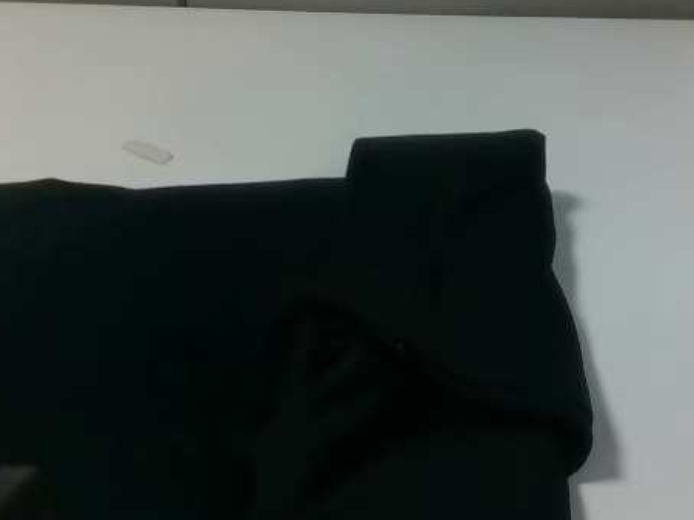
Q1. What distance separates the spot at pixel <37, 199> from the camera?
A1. 53.8 cm

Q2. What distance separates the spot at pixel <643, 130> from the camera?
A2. 60.5 cm

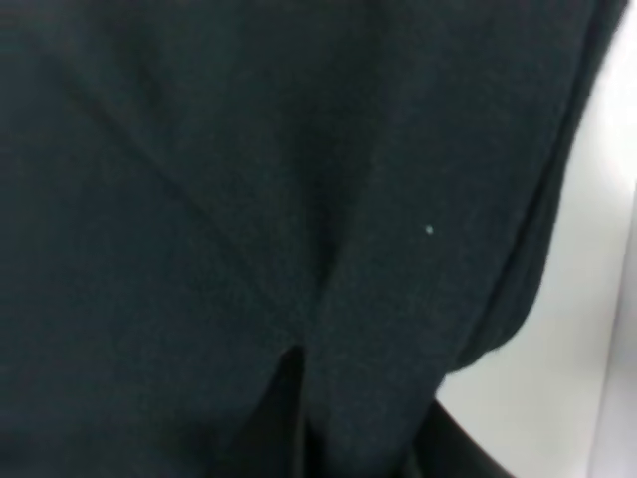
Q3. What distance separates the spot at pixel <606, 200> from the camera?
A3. 28.8 cm

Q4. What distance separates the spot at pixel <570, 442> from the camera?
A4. 31.3 cm

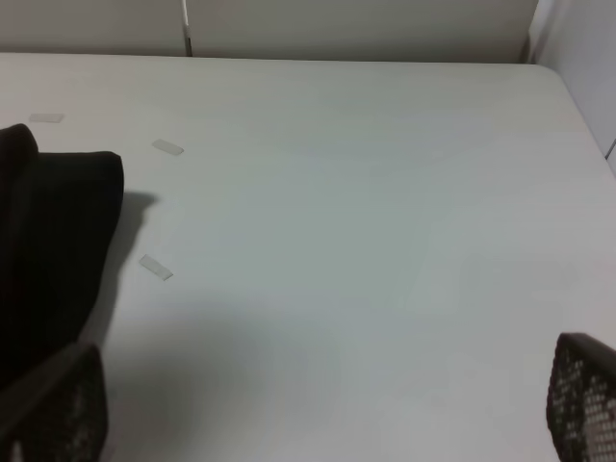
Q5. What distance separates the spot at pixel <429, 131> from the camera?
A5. 60.6 cm

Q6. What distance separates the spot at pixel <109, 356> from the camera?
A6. 41.5 cm

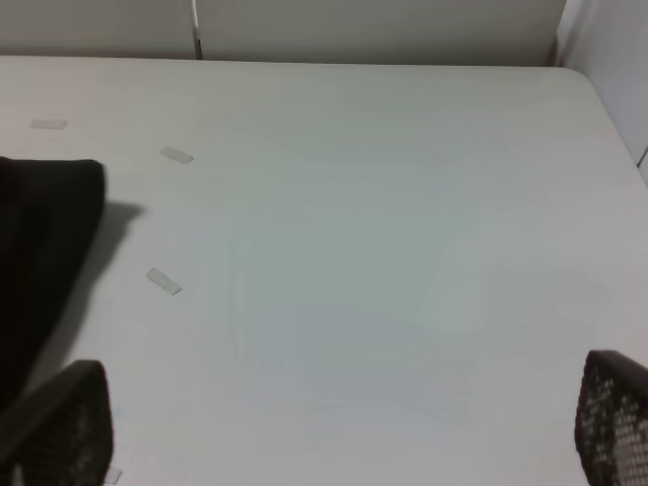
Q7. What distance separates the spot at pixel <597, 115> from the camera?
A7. 64.0 cm

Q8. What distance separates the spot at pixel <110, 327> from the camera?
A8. 44.2 cm

